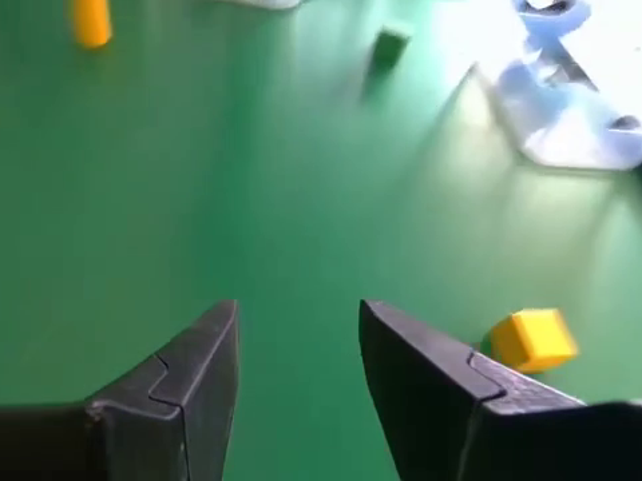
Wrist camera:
### Would it be wrong to deny that the yellow block at <92, 28> is to the right of the yellow cube at <532, 345>, from the camera's perspective?
(A) no
(B) yes
A

### To set a sponge in the same half of the image as the yellow block at <92, 28>, should the robot put it in the right or left half?
(A) right
(B) left
B

### If you rotated this photo by 180 degrees, would the yellow block at <92, 28> be the higher of the two, compared with the yellow cube at <532, 345>?
(A) yes
(B) no
B

